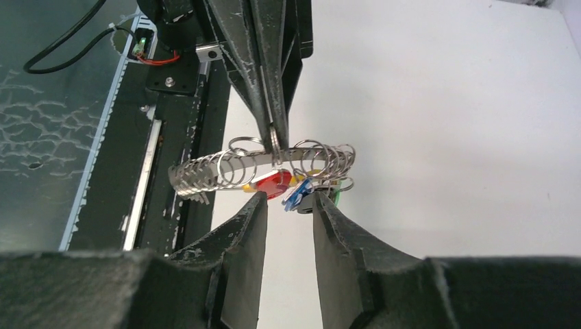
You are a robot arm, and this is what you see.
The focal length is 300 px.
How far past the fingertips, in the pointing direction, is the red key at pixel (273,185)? ~15 millimeters
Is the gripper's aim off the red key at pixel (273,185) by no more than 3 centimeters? yes
